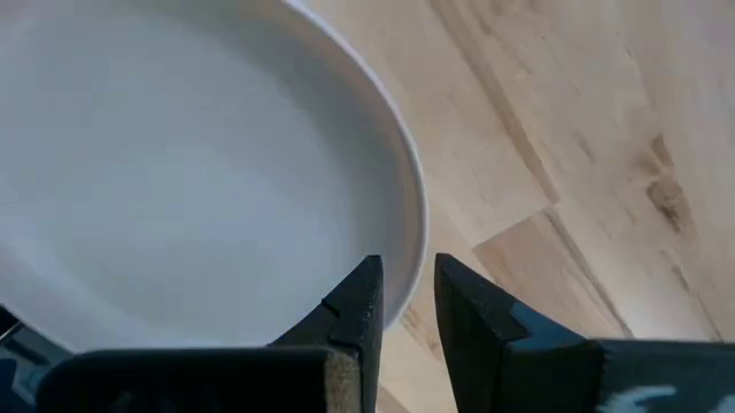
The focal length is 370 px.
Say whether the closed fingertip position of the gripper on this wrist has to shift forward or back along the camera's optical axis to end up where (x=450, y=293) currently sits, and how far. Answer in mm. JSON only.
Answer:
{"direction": "back", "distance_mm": 23}

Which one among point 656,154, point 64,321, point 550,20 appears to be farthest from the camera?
point 64,321

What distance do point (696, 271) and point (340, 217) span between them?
0.566 ft

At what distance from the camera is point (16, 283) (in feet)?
0.535

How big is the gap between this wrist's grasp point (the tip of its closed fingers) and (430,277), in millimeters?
74

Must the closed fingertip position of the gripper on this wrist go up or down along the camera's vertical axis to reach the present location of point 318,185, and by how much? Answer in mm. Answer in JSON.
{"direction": "up", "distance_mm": 27}

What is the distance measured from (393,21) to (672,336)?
0.215 meters

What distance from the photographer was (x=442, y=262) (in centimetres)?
9.9

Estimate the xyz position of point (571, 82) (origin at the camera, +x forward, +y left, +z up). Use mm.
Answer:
(137, -73, 47)

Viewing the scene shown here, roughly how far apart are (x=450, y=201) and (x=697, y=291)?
0.137m

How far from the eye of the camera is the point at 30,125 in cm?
14.0

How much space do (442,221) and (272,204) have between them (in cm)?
7.4

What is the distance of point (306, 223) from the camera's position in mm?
159

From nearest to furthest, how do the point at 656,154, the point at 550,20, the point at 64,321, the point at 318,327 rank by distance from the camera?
the point at 318,327
the point at 550,20
the point at 656,154
the point at 64,321

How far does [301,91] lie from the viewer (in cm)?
13.4

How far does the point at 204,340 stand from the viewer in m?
0.190

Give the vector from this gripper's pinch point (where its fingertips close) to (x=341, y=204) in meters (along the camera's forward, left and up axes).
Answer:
(0.045, 0.024, 0.020)

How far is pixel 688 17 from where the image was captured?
0.127 meters

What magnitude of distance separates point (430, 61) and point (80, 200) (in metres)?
0.154

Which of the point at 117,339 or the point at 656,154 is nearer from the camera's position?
the point at 656,154

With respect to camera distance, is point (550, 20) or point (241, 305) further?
point (241, 305)

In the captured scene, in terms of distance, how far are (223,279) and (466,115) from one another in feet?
0.429

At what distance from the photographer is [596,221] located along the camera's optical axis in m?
0.165

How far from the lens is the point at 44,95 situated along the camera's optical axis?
0.441ft

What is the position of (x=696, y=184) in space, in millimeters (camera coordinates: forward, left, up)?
(156, -137, 10)

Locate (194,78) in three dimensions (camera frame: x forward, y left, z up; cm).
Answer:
(13.1, 6.4, 4.6)

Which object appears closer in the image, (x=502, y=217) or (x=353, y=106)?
(x=353, y=106)
